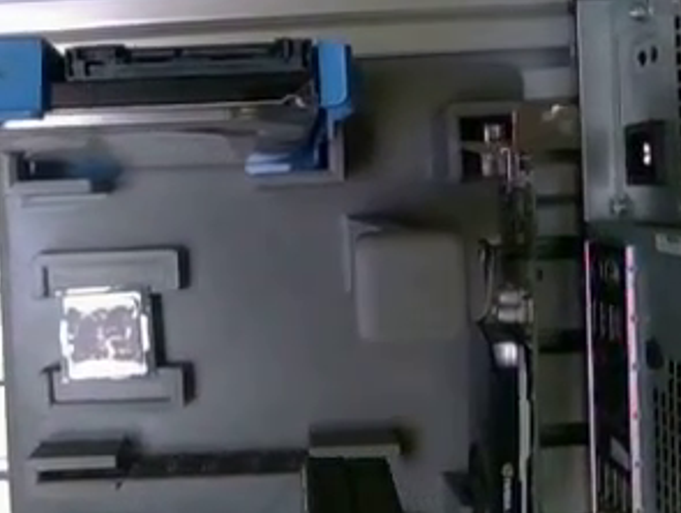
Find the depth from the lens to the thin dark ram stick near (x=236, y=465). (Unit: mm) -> 366 millimetres
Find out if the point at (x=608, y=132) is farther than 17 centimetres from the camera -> yes
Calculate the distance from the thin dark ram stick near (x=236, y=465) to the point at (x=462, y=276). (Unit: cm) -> 16.7 centimetres
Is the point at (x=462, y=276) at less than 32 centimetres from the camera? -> yes
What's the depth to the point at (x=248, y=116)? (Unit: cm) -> 22.9 centimetres
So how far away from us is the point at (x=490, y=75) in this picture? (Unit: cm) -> 37.7 centimetres
